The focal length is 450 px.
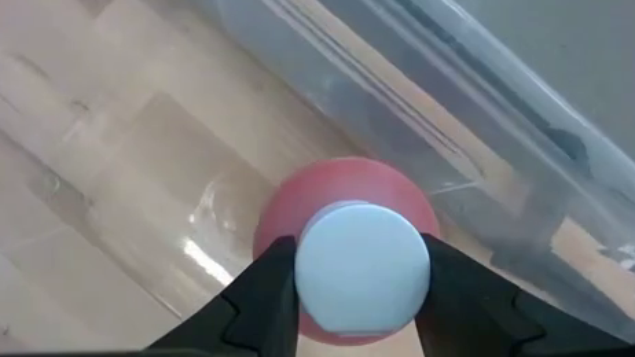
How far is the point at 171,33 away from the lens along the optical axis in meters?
0.25

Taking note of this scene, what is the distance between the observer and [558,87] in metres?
0.25

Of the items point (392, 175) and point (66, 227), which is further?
point (66, 227)

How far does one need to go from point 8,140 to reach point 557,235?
1.037ft

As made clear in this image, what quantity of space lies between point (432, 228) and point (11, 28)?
265mm

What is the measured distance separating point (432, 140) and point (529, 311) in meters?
0.19

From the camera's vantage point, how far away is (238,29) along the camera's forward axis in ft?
0.83

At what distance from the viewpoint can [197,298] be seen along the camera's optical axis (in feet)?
0.83

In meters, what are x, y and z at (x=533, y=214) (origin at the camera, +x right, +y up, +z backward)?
(0.123, -0.021, -0.252)

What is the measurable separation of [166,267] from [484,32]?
0.22 meters

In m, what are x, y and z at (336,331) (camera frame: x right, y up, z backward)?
(0.004, -0.030, -0.087)

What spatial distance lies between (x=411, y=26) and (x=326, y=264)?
20.2 centimetres

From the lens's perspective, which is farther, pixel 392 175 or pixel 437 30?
pixel 437 30

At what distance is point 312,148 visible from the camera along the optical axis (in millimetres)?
253

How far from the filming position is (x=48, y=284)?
252 mm

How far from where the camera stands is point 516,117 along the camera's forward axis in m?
0.25

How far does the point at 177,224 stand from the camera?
0.25m

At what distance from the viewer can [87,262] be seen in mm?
252

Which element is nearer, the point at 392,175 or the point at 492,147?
the point at 392,175

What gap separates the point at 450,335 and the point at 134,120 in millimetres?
221

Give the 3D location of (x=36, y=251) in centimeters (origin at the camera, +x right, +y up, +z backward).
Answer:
(-15.9, -4.2, -25.2)
